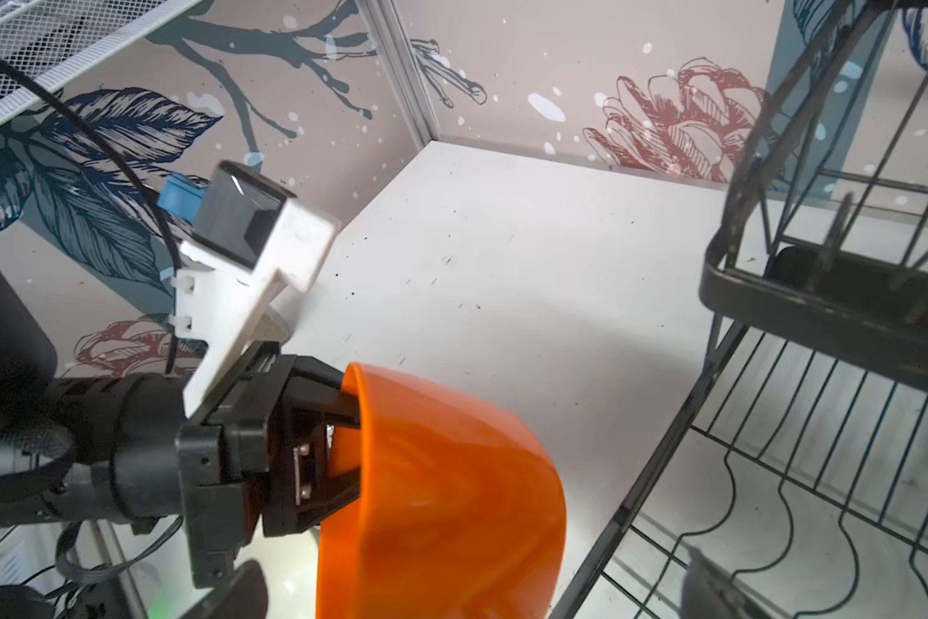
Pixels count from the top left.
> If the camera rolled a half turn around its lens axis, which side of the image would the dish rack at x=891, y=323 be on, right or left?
left
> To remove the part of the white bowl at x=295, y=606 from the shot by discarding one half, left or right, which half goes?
left
